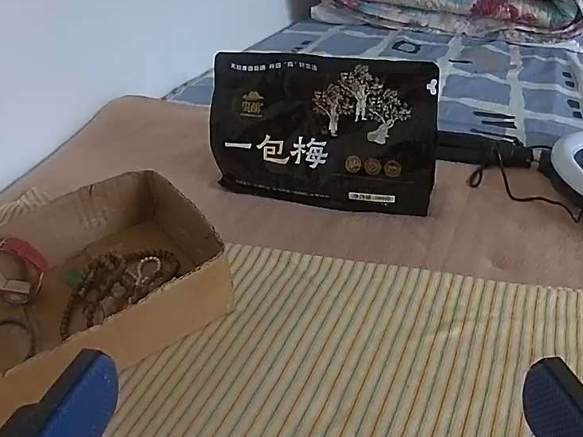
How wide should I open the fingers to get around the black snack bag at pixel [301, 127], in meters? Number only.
0.150
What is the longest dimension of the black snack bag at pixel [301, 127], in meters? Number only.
0.233
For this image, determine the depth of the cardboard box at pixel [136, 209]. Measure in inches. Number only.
18.3
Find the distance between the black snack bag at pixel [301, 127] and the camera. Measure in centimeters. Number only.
49.1
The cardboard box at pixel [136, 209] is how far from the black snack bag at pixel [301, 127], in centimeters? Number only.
18.4
